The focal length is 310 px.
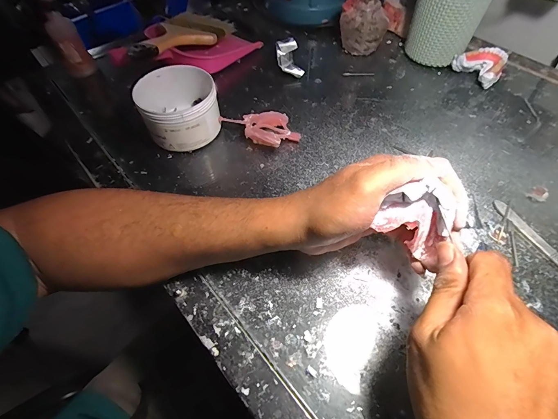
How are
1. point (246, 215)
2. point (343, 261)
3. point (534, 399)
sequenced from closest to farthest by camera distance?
point (534, 399), point (246, 215), point (343, 261)

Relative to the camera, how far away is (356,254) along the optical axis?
29.8cm

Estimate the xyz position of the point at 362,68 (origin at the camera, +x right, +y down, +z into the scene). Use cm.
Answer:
(13.1, -22.0, 47.9)

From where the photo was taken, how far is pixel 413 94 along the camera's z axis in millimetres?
439

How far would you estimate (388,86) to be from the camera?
45.3cm

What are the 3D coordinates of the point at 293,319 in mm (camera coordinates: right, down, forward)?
(12, 95, 264)

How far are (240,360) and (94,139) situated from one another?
0.336 metres

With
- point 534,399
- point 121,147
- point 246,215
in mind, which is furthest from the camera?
point 121,147

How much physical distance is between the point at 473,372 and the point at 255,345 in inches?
6.31

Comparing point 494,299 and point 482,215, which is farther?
point 482,215

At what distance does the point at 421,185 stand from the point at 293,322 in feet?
0.498

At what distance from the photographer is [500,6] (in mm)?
495

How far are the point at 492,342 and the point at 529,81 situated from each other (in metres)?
0.478

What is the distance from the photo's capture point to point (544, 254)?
29.5 centimetres

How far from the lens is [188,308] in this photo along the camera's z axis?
10.75 inches

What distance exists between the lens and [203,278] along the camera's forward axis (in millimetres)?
288

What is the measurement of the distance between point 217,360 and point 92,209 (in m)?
0.158

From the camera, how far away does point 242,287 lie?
28.1 cm

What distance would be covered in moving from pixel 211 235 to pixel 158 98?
0.769 ft

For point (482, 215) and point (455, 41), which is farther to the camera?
point (455, 41)

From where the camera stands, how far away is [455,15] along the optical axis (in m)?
0.408

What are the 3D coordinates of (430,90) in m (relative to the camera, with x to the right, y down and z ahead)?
(0.221, -0.173, 0.445)

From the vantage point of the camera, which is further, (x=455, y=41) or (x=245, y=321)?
(x=455, y=41)
